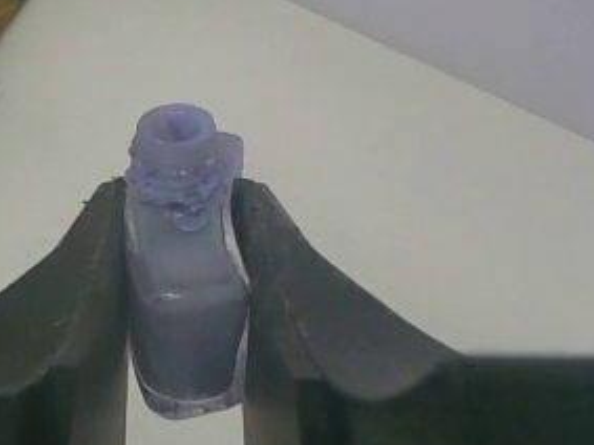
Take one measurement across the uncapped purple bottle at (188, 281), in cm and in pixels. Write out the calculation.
Actual size ≈ 4.5 cm
Edges: (180, 103), (194, 415)
Apparent size = √((194 − 180)² + (415 − 103)²) = 312 px
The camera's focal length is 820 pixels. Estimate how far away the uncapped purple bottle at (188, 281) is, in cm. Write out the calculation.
Distance = focal length × actual size ÷ apparent size = 820 × 4.5 ÷ 312 = 11.8 cm
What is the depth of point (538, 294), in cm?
49.7
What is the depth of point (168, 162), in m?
0.115
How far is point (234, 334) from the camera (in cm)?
11.4
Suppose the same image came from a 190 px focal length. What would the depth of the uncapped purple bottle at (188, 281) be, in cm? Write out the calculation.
Distance = focal length × actual size ÷ apparent size = 190 × 4.5 ÷ 312 = 2.7 cm
